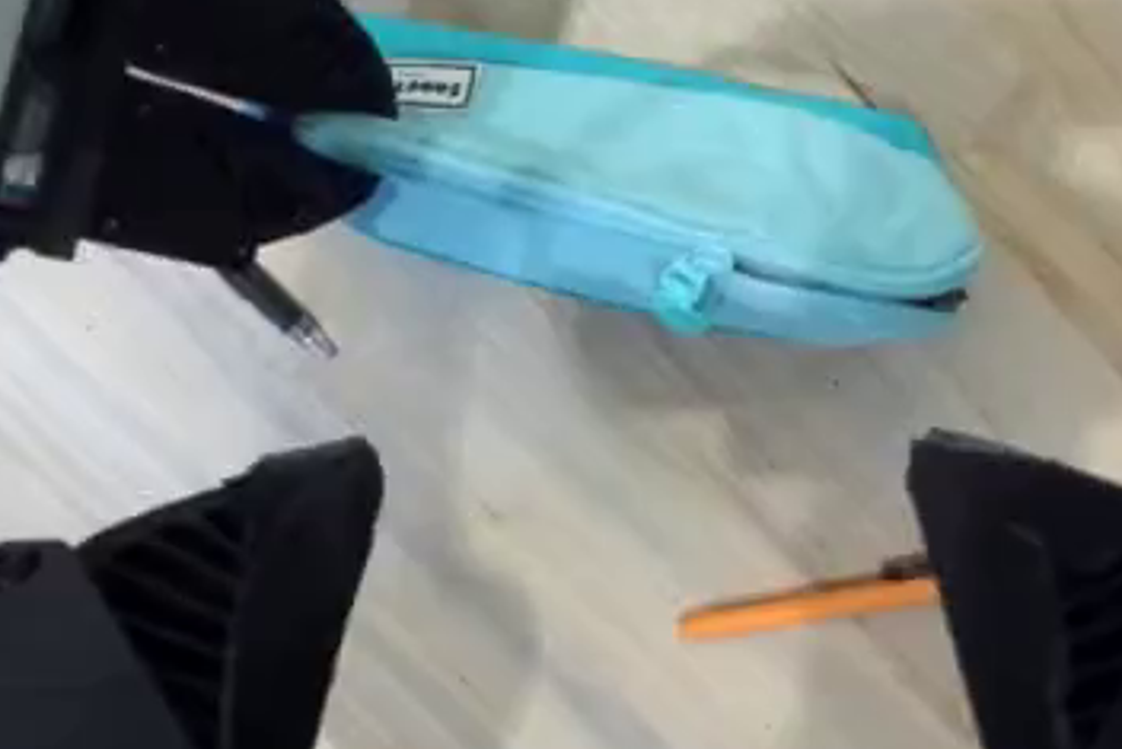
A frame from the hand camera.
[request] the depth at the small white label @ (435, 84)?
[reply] Looks like 0.37 meters.
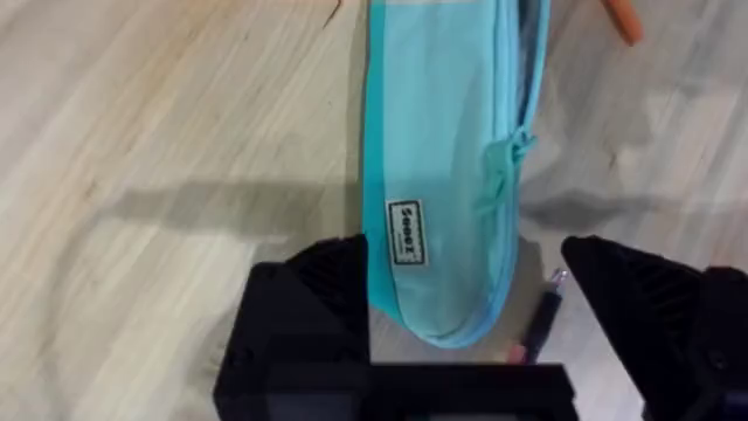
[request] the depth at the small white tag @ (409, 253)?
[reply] Looks like 0.22 meters.
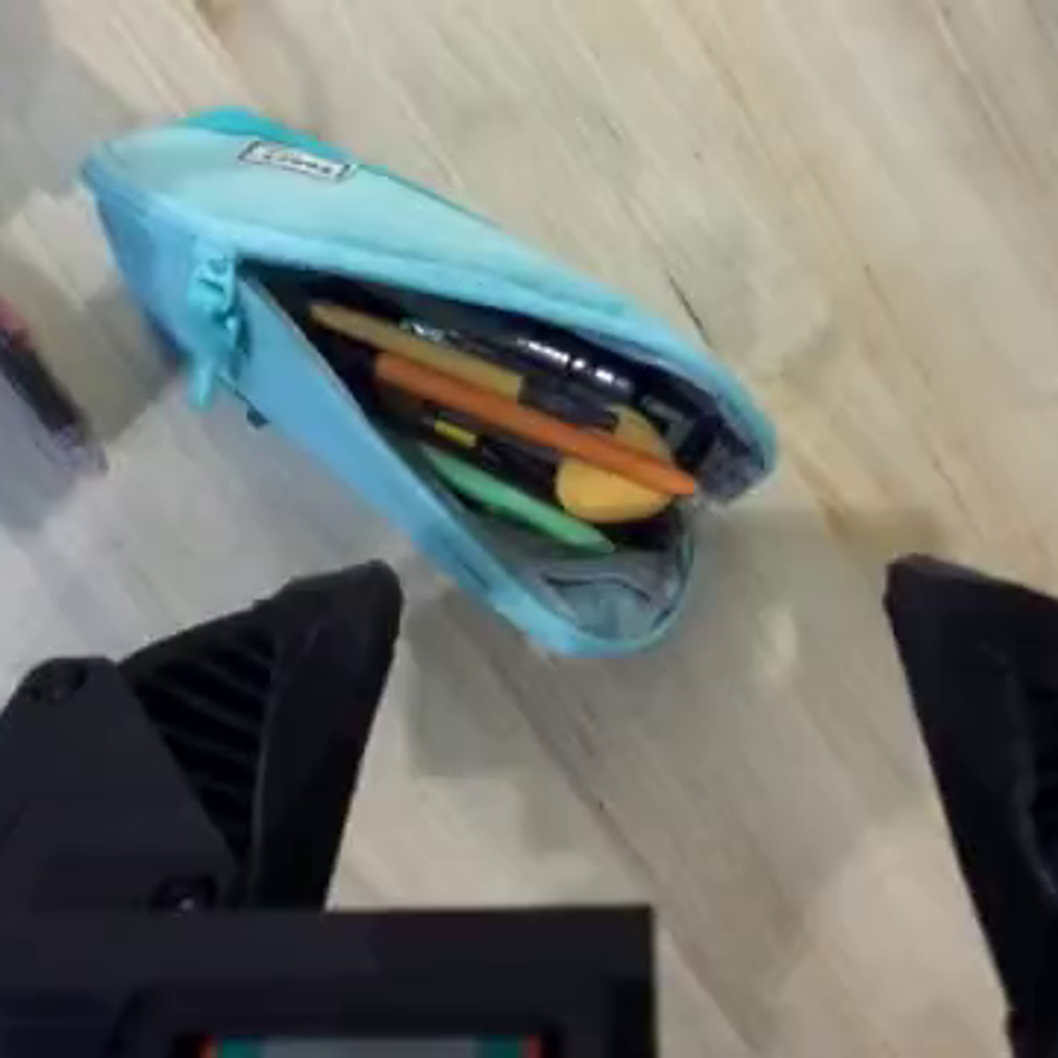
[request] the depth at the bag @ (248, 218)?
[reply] Looks like 0.30 meters.
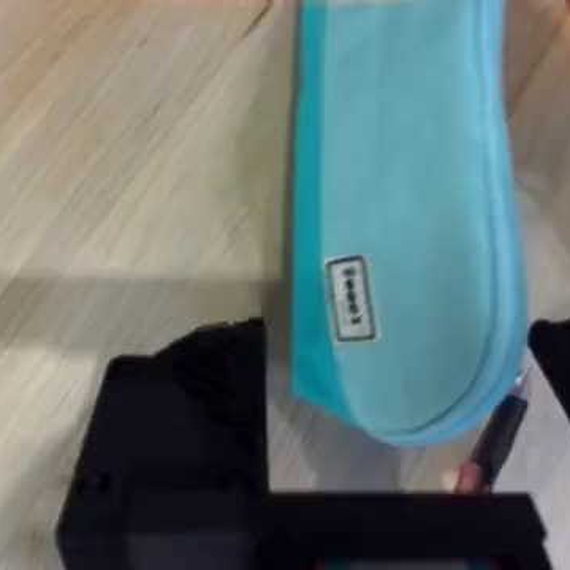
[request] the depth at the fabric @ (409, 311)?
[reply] Looks like 0.20 meters.
